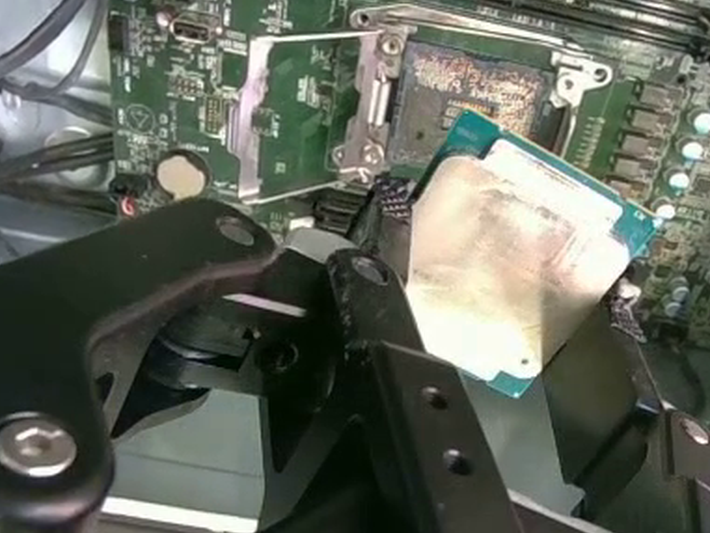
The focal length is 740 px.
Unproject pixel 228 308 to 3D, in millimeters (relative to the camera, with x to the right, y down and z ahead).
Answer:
(-17, 6, 104)

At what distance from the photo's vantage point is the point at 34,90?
0.337 metres

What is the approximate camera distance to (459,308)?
5.60 inches

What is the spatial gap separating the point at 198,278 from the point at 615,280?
3.38 inches

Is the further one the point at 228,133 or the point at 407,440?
the point at 228,133

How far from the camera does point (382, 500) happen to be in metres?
0.076

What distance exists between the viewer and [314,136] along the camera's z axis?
315mm

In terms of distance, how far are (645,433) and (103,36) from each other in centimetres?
28.0

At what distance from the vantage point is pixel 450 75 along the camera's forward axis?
0.952 ft

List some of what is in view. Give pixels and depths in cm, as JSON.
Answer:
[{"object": "cpu cover", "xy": [300, 105], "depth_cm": 30.9}]

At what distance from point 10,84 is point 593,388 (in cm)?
29.3

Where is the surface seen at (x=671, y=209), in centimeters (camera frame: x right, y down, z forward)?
(13.4, -2.4, 30.3)

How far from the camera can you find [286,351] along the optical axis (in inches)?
4.37

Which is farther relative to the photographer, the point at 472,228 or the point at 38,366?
the point at 472,228

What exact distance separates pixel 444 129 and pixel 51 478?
258mm

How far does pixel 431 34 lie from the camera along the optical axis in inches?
11.21

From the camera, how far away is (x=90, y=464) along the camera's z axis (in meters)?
0.065

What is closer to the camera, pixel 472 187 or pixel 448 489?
pixel 448 489
